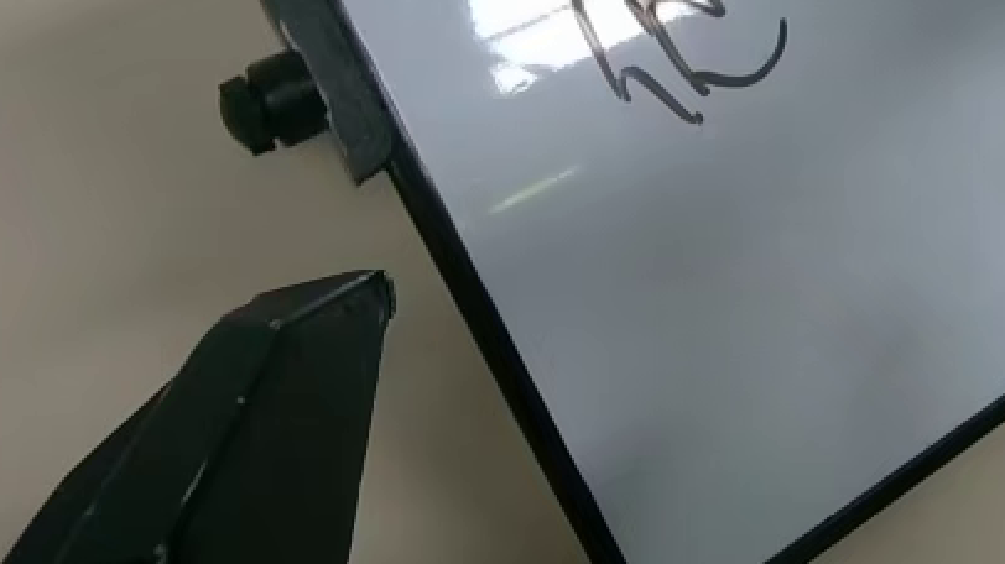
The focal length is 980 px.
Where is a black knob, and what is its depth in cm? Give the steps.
Location: (271, 107)
Opposite edges: (226, 128), (315, 84)
Size in pixels = √((315 − 226)² + (128 − 84)²) = 99 px
True size ≈ 1.5 cm
Distance from the camera = focal length × true size ÷ size in pixels = 980 × 1.5 ÷ 99 = 14.8 cm
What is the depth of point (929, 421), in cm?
18.2
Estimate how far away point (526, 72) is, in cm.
16.3
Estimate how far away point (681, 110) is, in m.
0.172
